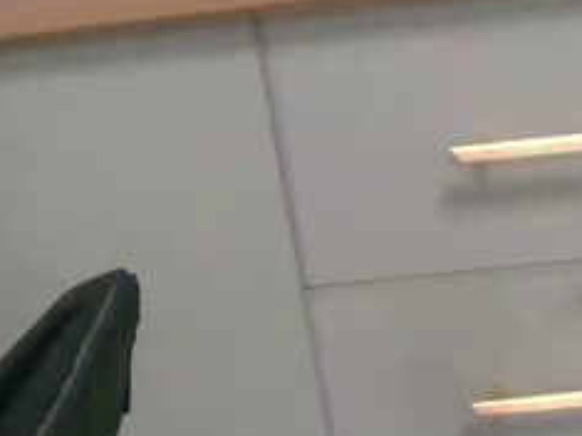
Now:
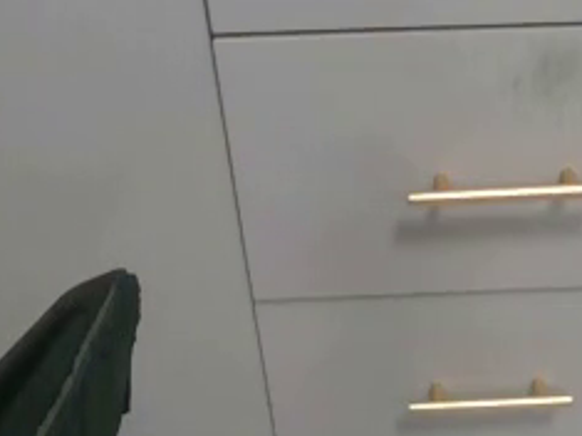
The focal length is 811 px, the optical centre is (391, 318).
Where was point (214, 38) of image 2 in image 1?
[309, 293]
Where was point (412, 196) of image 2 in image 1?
[474, 404]
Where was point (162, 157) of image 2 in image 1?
[267, 384]
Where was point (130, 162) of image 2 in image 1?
[241, 389]
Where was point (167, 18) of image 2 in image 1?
[272, 281]
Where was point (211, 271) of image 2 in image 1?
out of view
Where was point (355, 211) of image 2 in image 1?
[428, 419]
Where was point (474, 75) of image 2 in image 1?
[520, 307]
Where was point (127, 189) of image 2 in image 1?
[238, 410]
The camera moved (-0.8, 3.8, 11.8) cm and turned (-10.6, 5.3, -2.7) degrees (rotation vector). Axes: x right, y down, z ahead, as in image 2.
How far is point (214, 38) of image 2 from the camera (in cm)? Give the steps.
Match in image 1: (309, 293)
Lens distortion: small
With the camera's turn undone = (309, 293) rotated by (10.6, -5.3, 2.7) degrees = (234, 133)
Shift in y = 133 − 38 = 95 px
Pixels from centre = 133 − 318 = -185 px
Depth = (focal length × move down − pixels from centre × move ahead) / shift = (811 × 3.8 − (-185) × 11.8) / 95 = (3081.8 − (-2183)) / 95 = 5264.8 / 95 = 55.4 cm
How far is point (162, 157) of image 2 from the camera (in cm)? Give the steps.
Match in image 1: (267, 384)
Lens distortion: small
With the camera's turn undone = (267, 384) rotated by (10.6, -5.3, 2.7) degrees = (189, 225)
Shift in y = 225 − 157 = 68 px
Pixels from centre = 225 − 318 = -93 px
Depth = (focal length × move down − pixels from centre × move ahead) / shift = (811 × 3.8 − (-93) × 11.8) / 68 = (3081.8 − (-1097.4)) / 68 = 4179.2 / 68 = 61.5 cm
